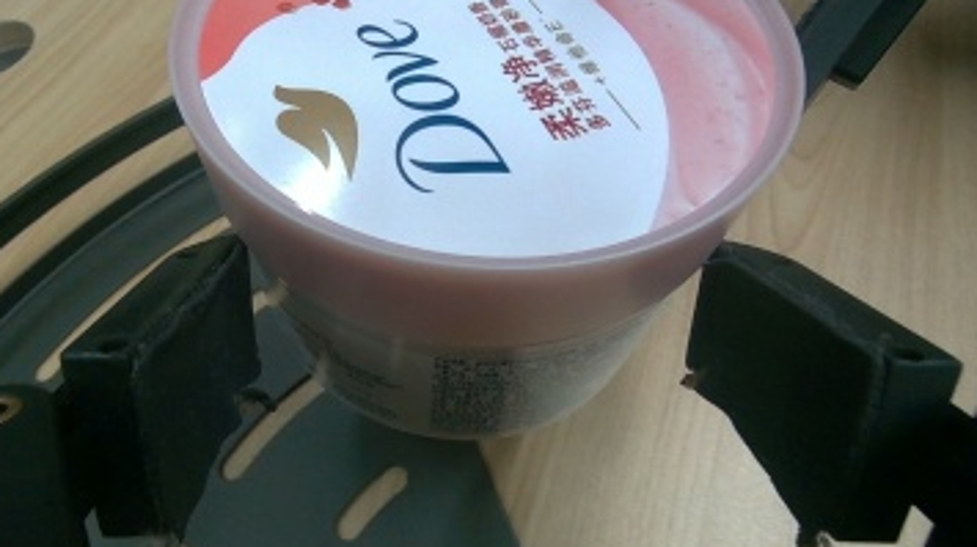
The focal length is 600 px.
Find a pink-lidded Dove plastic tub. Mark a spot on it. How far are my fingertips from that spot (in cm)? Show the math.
Where the fingertips would meet: at (469, 293), depth ≈ 11.4 cm
Pink-lidded Dove plastic tub: at (488, 97), depth ≈ 7.6 cm
Forward = object depth − fingertip depth = 7.6 − 11.4 = -3.8 cm
Right of the fingertips ≈ -0.1 cm
Down from the fingertips ≈ -2.7 cm
Distance = √(forward² + right² + down²) = √((-3.8)² + (-0.1)² + (-2.7)²) = 4.7 cm
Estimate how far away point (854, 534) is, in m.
0.07
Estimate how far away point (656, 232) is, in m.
0.07
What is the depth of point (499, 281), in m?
0.07
